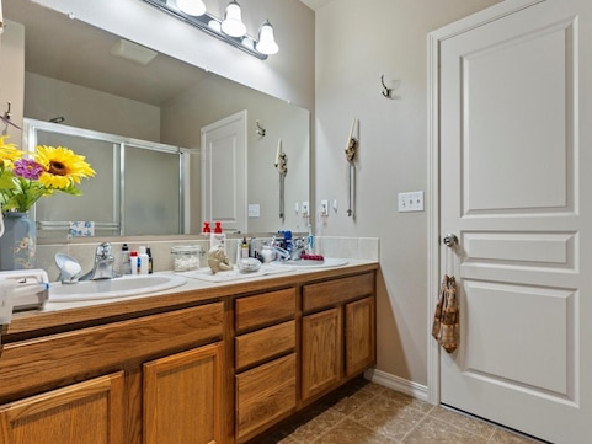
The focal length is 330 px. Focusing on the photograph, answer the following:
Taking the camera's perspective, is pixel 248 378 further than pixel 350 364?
No

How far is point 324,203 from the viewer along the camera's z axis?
2.35m

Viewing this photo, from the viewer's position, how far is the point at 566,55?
140cm

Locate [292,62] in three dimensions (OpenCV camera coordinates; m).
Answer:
(-0.02, -1.08, 2.33)

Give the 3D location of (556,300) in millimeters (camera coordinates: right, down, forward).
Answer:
(1160, 350, 1398)

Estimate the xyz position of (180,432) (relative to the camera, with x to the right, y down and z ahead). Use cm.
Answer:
(-39, 72, 114)

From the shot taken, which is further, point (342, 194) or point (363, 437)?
point (342, 194)

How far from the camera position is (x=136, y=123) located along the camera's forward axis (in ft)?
5.52

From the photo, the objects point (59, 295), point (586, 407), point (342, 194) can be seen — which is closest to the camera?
point (59, 295)

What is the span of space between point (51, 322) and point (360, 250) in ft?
5.36

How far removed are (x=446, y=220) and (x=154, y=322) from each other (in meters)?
1.46

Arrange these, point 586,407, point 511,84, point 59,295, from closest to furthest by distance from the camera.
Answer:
1. point 59,295
2. point 586,407
3. point 511,84

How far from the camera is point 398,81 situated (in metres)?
1.98

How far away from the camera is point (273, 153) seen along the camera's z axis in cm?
226

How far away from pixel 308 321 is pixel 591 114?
4.96 ft

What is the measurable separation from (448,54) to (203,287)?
170 centimetres

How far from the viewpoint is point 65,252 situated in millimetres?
1408

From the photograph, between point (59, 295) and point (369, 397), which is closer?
point (59, 295)

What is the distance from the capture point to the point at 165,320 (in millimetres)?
1116

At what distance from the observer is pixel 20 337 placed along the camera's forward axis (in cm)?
88

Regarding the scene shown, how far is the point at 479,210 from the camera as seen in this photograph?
1632 mm

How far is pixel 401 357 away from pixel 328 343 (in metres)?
0.54

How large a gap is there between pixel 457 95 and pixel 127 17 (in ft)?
5.34
